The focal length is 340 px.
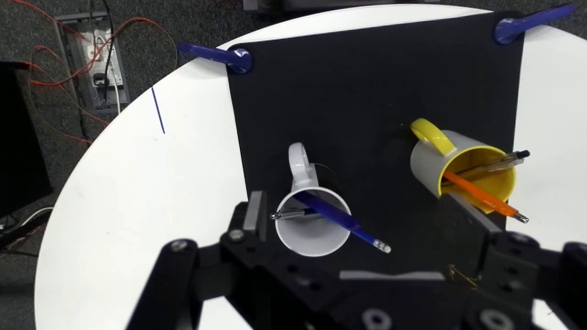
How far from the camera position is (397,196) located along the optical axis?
463 millimetres

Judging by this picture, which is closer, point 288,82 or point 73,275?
point 288,82

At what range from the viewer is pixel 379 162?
44.8 centimetres

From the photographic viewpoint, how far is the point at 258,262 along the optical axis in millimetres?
99

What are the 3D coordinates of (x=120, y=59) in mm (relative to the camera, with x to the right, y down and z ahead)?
(-732, -453, 1415)

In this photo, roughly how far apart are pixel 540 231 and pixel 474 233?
458mm

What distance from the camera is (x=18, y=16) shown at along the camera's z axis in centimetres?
139.8

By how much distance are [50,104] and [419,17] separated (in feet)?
5.503

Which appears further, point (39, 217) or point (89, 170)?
point (39, 217)

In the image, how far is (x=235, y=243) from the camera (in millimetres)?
111

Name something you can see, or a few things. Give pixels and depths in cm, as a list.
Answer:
- pencil [336,217]: 36.9 cm

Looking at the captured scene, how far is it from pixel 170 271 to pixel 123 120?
17.38 inches

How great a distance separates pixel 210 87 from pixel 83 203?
27.1 cm

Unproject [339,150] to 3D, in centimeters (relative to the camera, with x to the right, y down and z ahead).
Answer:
(6.0, -2.3, 44.6)

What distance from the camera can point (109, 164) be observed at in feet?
1.616

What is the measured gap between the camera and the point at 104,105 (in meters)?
1.501

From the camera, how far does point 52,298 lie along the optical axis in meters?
0.559

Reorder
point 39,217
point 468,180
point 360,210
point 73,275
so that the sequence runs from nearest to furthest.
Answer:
point 468,180 < point 360,210 < point 73,275 < point 39,217
